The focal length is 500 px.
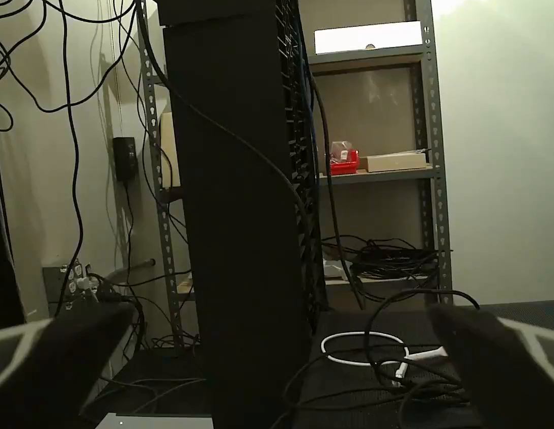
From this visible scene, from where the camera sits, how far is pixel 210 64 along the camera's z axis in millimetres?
566

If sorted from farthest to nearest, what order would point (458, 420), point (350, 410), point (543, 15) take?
point (543, 15) > point (350, 410) > point (458, 420)

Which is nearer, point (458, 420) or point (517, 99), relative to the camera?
point (458, 420)

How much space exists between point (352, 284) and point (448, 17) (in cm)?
102.1

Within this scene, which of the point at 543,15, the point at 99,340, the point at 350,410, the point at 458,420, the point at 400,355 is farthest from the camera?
the point at 543,15

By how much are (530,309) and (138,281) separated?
5.188 ft

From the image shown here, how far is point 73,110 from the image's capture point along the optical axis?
154.2cm

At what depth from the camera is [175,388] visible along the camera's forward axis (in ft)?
4.280

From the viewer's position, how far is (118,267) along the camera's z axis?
71.48 inches

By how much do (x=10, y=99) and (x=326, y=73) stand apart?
3.455 ft

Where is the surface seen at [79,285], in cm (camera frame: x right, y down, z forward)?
(-60.9, 22.4, 151.2)

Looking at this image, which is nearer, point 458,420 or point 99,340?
point 99,340

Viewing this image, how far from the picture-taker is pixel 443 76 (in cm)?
174.3

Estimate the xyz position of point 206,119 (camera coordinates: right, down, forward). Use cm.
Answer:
(-8.3, -11.1, 57.8)

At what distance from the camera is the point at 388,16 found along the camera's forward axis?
1.712 m

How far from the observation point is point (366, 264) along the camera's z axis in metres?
1.667

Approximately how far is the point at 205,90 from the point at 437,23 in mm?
1432

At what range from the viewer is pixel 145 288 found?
74.94 inches

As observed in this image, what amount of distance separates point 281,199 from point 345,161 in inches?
40.20

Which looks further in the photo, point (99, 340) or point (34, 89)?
point (34, 89)

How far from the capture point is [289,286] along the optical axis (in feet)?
1.969

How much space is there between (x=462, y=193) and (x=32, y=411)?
1.868 m

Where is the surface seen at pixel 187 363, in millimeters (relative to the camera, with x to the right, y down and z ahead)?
(-270, 457, 1511)
